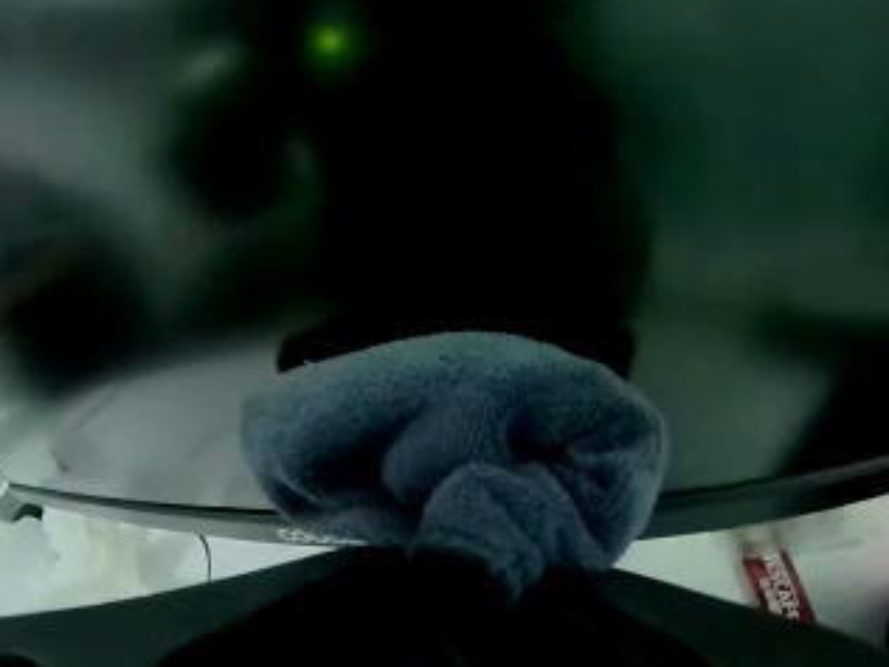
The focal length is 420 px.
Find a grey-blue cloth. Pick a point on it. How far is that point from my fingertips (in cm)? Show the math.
Where the fingertips would meet: at (417, 537), depth: about 10.7 cm
Grey-blue cloth: at (504, 454), depth: about 8.2 cm
Forward = object depth - fingertip depth = 8.2 - 10.7 = -2.5 cm
Right of the fingertips: about 1.9 cm
Down from the fingertips: about -3.0 cm
Distance = sqrt(forward^2 + right^2 + down^2) = sqrt((-2.5)^2 + 1.9^2 + (-3.0)^2) = 4.3 cm
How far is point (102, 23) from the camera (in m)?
0.062
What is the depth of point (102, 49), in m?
0.065
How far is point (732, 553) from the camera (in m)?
0.172
